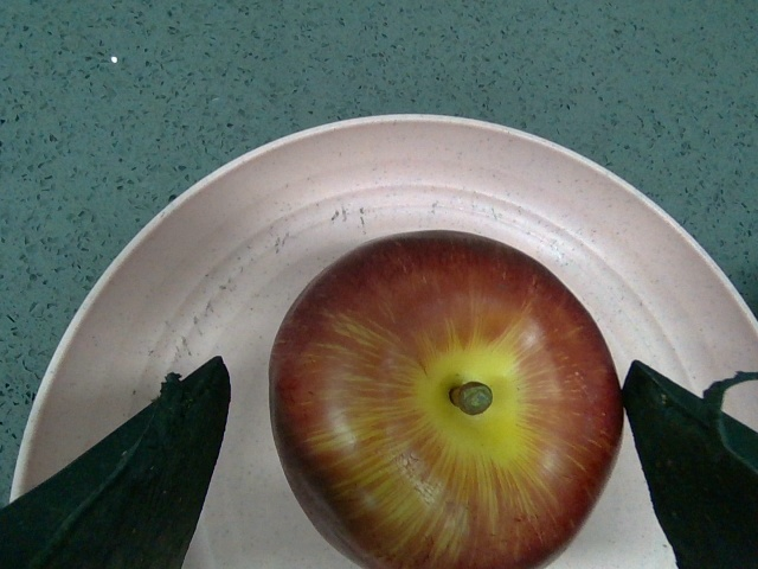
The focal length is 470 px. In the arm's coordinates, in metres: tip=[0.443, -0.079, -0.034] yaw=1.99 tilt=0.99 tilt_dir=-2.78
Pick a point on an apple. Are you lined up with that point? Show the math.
Apple: at (445, 391)
Going straight down, the gripper lands at: (426, 377)
Error right in the image: about 0.001 m
Error up in the image: about -0.007 m
Image right, in the arm's axes = (cos(yaw), sin(yaw)) = (cos(1.99), sin(1.99)) = (-0.407, 0.913)
Image up, in the arm's axes = (-sin(yaw), cos(yaw)) = (-0.913, -0.407)
Move = error right * image right + error up * image up = 0.001 * (-0.407, 0.913) + (-0.007) * (-0.913, -0.407) = (0.006, 0.004) m
Target = tip + move = (0.443, -0.079) + (0.006, 0.004) = (0.449, -0.075) m
Length of the move = sqrt(0.006^2 + 0.004^2) = 0.007 m
Lined up (within 0.02 m)? 0.007 < 0.02, so yes
